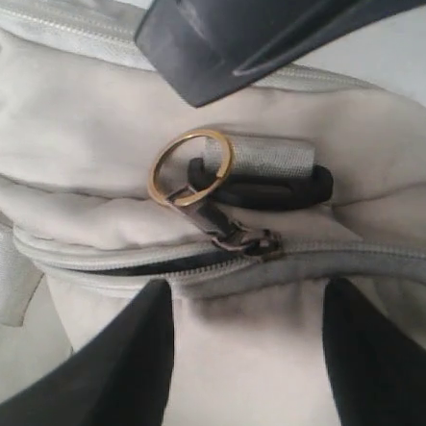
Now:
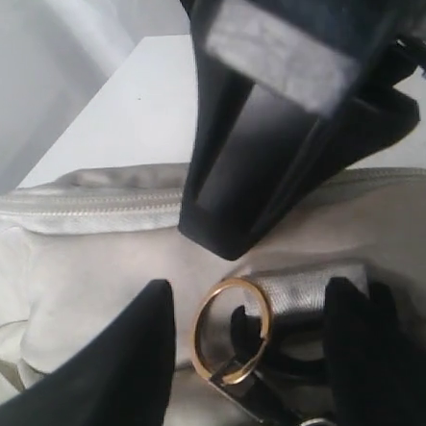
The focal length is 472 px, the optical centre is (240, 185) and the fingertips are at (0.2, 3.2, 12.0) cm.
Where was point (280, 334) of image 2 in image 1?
[232, 180]
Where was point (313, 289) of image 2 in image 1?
[268, 156]
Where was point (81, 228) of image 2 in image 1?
[61, 43]
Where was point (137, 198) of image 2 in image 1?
[123, 30]
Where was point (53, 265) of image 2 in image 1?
[25, 72]
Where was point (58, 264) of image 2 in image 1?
[30, 72]
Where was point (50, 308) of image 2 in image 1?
[14, 112]
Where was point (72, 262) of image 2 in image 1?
[46, 74]
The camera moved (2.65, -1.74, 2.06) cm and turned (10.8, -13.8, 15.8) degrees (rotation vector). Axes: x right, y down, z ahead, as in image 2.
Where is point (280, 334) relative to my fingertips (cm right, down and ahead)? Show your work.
Match in image 1: (232, 180)
Lens distortion: small
With the camera's turn undone = (232, 180) rotated by (-10.8, 13.8, -15.8) degrees = (359, 257)
Shift in x = 359 − 280 = 79 px
Pixels from centre = 359 − 240 = 119 px
Depth = (focal length × move right − pixels from centre × move ahead) / shift = (472 × 2.65 − 119 × 2.06) / 79 = (1250.8 − 245.14) / 79 = 1005.66 / 79 = 12.7 cm
Right of the camera = (x − centre x) × depth / focal length = (280 − 240) × 12.7 / 472 = 1.1 cm
Down from the camera = (y − centre y) × depth / focal length = (334 − 185) × 12.7 / 472 = 4.0 cm
Offset = (right, down, depth) − fingertips = (1.1, 4.0, 12.7) − (0.2, 3.2, 12.0) = (0.9, 0.8, 0.7) cm
Between the fingers? yes
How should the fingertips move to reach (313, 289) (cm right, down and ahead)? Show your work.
Match in image 1: (268, 156)
Lens distortion: small
With the camera's turn undone = (268, 156) rotated by (-10.8, 13.8, -15.8) degrees = (388, 222)
Shift in x = 388 − 313 = 75 px
Pixels from centre = 388 − 240 = 148 px
Depth = (focal length × move right − pixels from centre × move ahead) / shift = (472 × 2.65 − 148 × 2.06) / 75 = (1250.8 − 304.88) / 75 = 945.92 / 75 = 12.6 cm
Right of the camera = (x − centre x) × depth / focal length = (313 − 240) × 12.6 / 472 = 1.9 cm
Down from the camera = (y − centre y) × depth / focal length = (289 − 185) × 12.6 / 472 = 2.8 cm
Offset = (right, down, depth) − fingertips = (1.9, 2.8, 12.6) − (0.2, 3.2, 12.0) = (1.7, -0.4, 0.6) cm
Between the fingers? maybe
